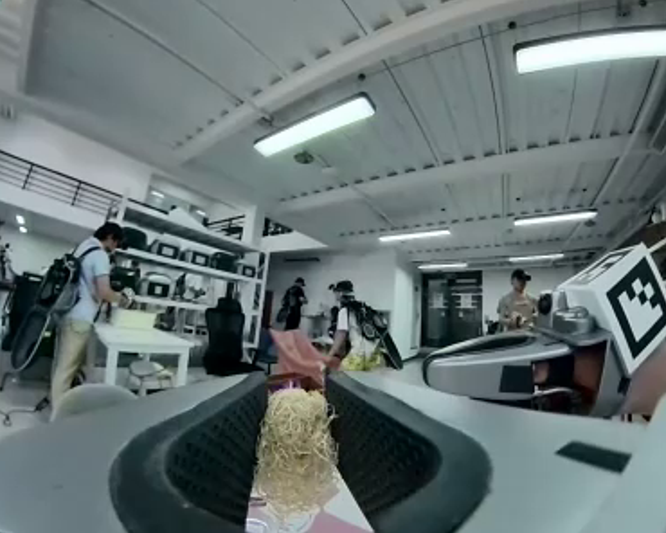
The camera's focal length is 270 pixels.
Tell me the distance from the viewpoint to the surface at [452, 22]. 1.23 m.
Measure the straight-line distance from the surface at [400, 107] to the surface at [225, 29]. 1.58 m.
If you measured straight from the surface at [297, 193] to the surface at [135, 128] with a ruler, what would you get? 2.46 m.
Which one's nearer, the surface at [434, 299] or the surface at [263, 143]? The surface at [263, 143].
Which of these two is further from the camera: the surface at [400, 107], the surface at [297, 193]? The surface at [297, 193].
